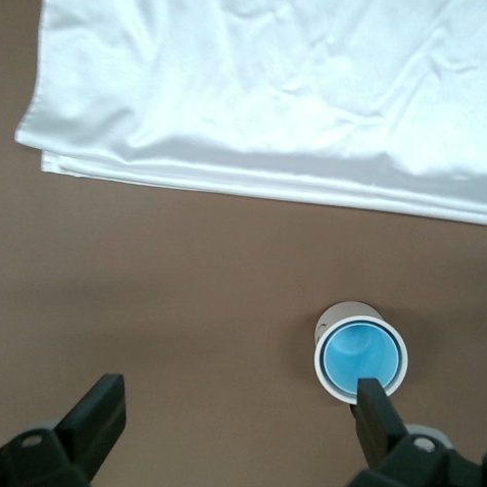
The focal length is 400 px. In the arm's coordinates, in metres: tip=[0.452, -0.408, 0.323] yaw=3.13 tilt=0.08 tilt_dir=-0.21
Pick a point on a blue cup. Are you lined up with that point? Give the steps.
Blue cup: pixel (361, 354)
Spot straight below the gripper: (279, 277)
Error right in the picture ≈ 0.097 m
Error up in the picture ≈ -0.088 m
Picture right, in the arm's axes = (cos(yaw), sin(yaw)) = (cos(3.13), sin(3.13)) = (-1.000, 0.012)
Picture up, in the arm's axes = (-sin(yaw), cos(yaw)) = (-0.012, -1.000)
Move = error right × picture right + error up × picture up = 0.097 × (-1.000, 0.012) + (-0.088) × (-0.012, -1.000) = (-0.096, 0.089) m
Goal = tip + move = (0.452, -0.408) + (-0.096, 0.089) = (0.356, -0.319) m
Length of the move = √((-0.096)² + 0.089²) = 0.131 m
Lined up (within 0.02 m)? 0.131 ≥ 0.02, so no
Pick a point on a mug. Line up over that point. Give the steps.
Mug: pixel (332, 325)
Spot straight below the gripper: (279, 277)
Error right in the picture ≈ 0.057 m
Error up in the picture ≈ -0.037 m
Picture right, in the arm's axes = (cos(yaw), sin(yaw)) = (cos(3.13), sin(3.13)) = (-1.000, 0.012)
Picture up, in the arm's axes = (-sin(yaw), cos(yaw)) = (-0.012, -1.000)
Move = error right × picture right + error up × picture up = 0.057 × (-1.000, 0.012) + (-0.037) × (-0.012, -1.000) = (-0.057, 0.038) m
Goal = tip + move = (0.452, -0.408) + (-0.057, 0.038) = (0.395, -0.370) m
Length of the move = √((-0.057)² + 0.038²) = 0.069 m
Lined up before the move (within 0.02 m)? 0.069 ≥ 0.02, so no
